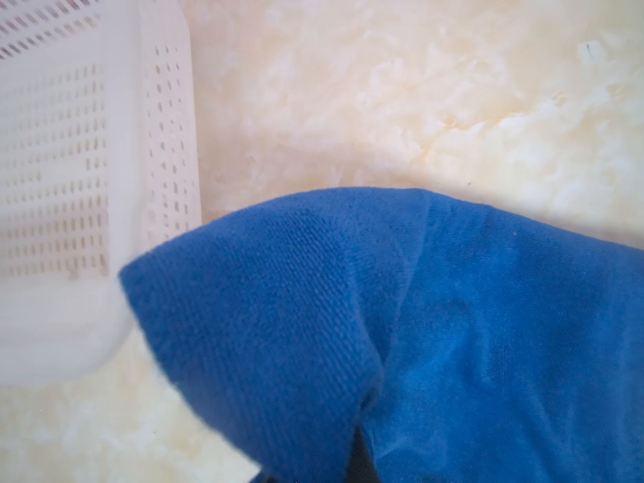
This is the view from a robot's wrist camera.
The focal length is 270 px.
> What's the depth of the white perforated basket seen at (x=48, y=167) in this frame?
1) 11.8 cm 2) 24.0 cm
2) 24.0 cm
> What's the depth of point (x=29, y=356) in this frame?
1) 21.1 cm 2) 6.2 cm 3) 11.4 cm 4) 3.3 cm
3) 11.4 cm
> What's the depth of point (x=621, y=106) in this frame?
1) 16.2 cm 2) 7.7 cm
1) 16.2 cm
